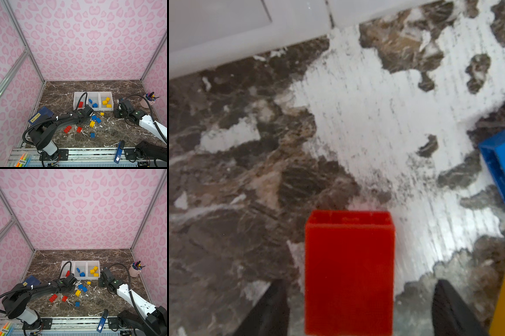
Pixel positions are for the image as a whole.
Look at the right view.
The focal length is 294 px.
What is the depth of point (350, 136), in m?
0.116
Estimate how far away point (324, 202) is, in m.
0.117
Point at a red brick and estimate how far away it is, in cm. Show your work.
Position in the image: (349, 276)
Opposite edges: (304, 275), (394, 277)
Size in the image = sqrt((394 - 304)^2 + (277 - 275)^2) = 90 px
Actual size ≈ 3.1 cm
Depth = focal length * actual size / size in the image = 294 * 3.1 / 90 = 10.1 cm
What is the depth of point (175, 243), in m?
0.118
